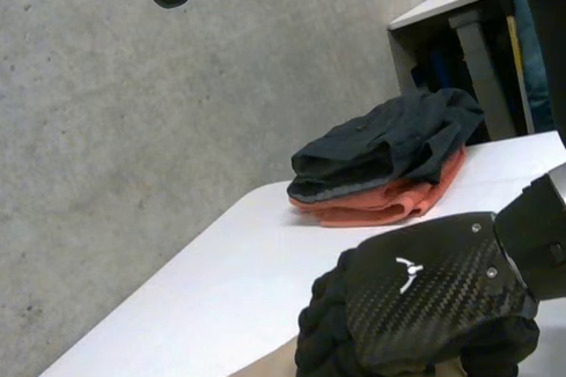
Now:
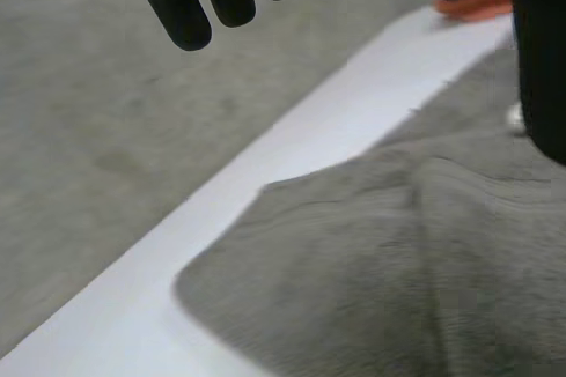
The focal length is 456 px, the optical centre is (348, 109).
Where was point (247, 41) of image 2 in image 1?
[71, 225]
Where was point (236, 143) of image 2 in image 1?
[32, 365]
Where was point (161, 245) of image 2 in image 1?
out of view
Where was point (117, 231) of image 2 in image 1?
out of view
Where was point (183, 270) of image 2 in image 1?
out of view
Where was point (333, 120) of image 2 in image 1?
[168, 346]
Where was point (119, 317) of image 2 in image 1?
out of view
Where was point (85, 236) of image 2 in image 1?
out of view
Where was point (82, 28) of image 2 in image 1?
out of view
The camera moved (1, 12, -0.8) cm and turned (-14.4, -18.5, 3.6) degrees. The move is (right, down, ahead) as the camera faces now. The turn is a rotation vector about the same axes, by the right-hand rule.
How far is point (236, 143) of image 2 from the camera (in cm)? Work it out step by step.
Same point in image 1: (32, 365)
Lens distortion: small
Corrected for the turn = (32, 365) rotated by (14.4, 18.5, -3.6) degrees = (243, 218)
Disparity in y = 218 - 143 = 75 px
Pixels from centre = 218 - 109 = 109 px
Depth = (focal length · move down - pixels from centre · move ahead) / disparity = (456 · 12 - 109 · (-0.8)) / 75 = (5472 - (-87.2)) / 75 = 5559.2 / 75 = 74.1 cm
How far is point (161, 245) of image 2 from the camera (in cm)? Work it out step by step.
Same point in image 1: out of view, so can't triangulate
Depth ≈ 55.4 cm
